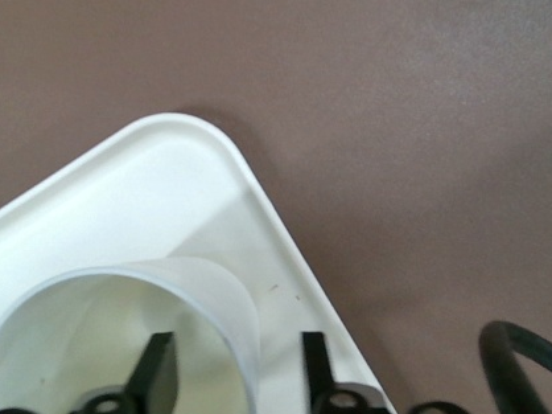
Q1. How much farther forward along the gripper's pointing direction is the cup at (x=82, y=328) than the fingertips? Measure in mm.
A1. roughly 20mm

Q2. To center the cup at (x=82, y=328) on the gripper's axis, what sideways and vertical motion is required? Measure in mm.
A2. 56mm left, 1mm up

